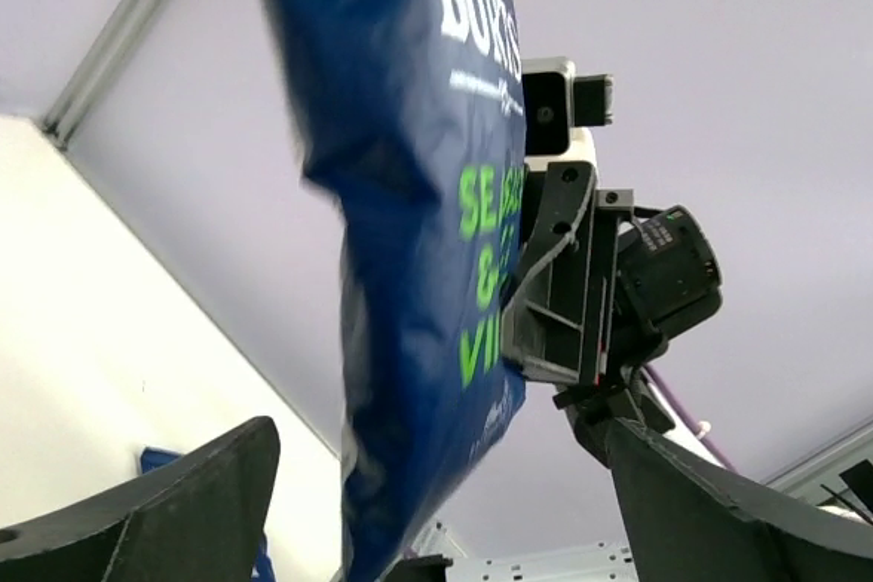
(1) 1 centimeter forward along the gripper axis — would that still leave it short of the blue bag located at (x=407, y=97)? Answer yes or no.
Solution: yes
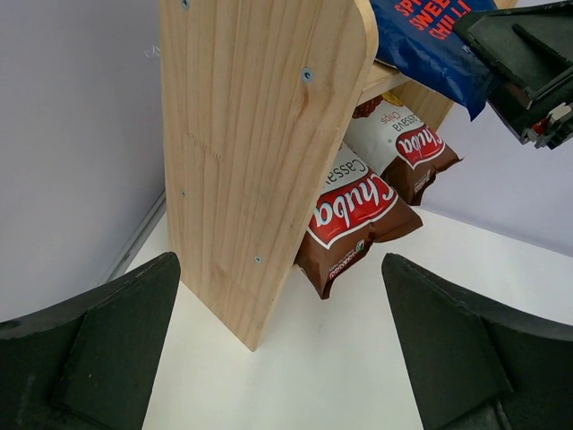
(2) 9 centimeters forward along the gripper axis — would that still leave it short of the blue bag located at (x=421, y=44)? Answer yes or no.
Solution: yes
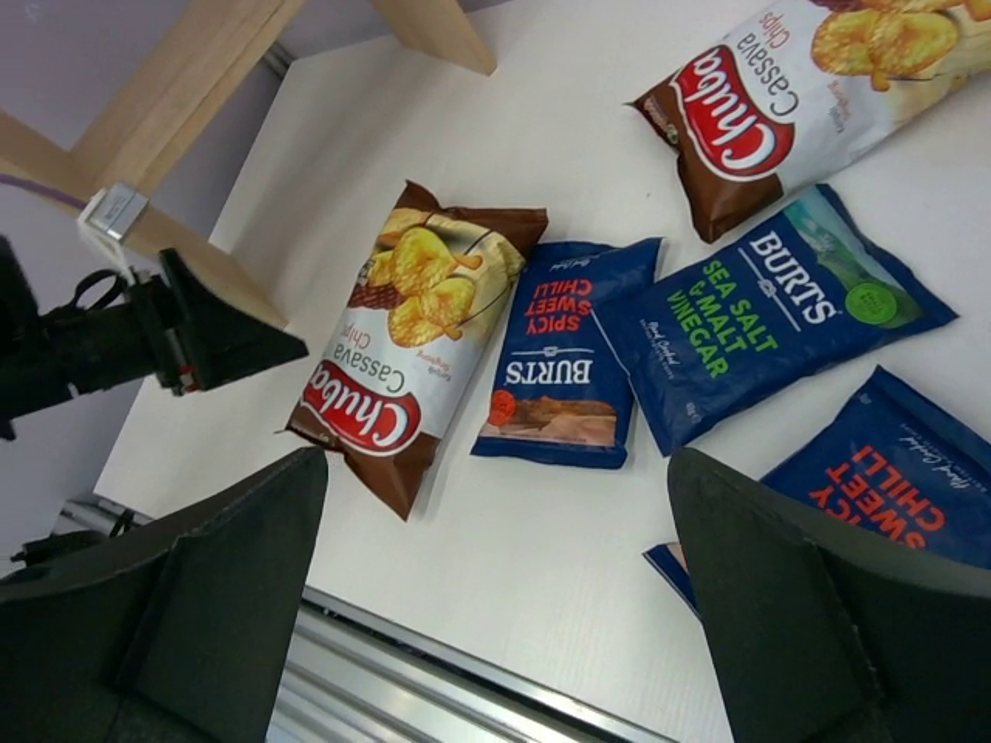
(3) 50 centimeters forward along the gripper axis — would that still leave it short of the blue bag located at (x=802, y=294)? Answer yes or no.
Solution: no
